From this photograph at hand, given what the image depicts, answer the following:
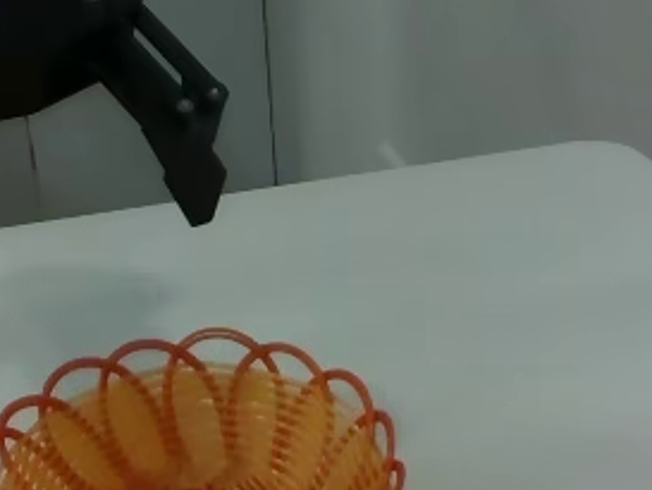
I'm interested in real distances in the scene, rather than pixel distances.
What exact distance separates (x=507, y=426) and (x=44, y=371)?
205mm

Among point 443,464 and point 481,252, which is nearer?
point 443,464

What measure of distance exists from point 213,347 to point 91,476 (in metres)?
0.15

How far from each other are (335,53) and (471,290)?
0.96m

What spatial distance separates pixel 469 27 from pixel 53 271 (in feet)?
1.92

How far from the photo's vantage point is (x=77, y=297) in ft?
2.30

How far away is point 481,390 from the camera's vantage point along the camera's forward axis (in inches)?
24.32

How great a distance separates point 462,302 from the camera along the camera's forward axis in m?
0.69

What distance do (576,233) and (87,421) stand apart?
13.45 inches

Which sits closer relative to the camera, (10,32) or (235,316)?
(10,32)

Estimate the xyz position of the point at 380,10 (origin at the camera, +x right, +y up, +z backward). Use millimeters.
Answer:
(54, 229, -1438)

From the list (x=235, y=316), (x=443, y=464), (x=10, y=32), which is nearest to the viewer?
(x=10, y=32)

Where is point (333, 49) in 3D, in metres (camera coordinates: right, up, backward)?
(0.008, 0.219, -1.632)

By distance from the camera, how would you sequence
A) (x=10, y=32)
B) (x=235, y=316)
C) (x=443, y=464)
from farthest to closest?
1. (x=235, y=316)
2. (x=443, y=464)
3. (x=10, y=32)

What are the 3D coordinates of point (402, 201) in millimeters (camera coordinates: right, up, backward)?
(43, 24, -809)

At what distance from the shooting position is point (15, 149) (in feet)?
6.49

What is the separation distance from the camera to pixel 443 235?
768 millimetres

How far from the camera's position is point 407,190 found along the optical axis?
0.82 metres

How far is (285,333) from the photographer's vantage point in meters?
0.67

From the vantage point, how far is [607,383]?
62.4 centimetres

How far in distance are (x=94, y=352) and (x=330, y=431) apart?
178 mm

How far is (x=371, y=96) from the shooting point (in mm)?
1525
